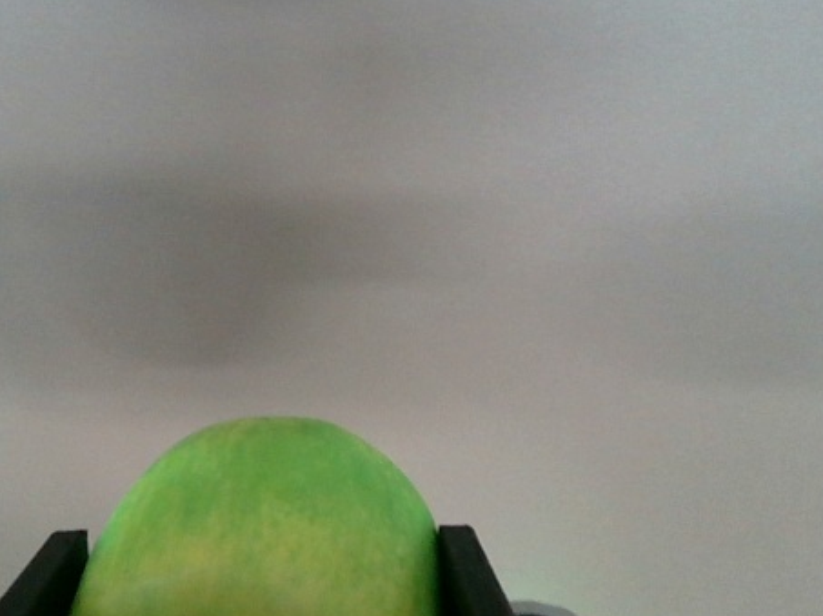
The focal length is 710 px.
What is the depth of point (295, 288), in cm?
32.5
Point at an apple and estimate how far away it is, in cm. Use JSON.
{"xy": [258, 589], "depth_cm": 11.6}
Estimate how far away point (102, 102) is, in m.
0.291
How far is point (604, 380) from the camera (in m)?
0.320
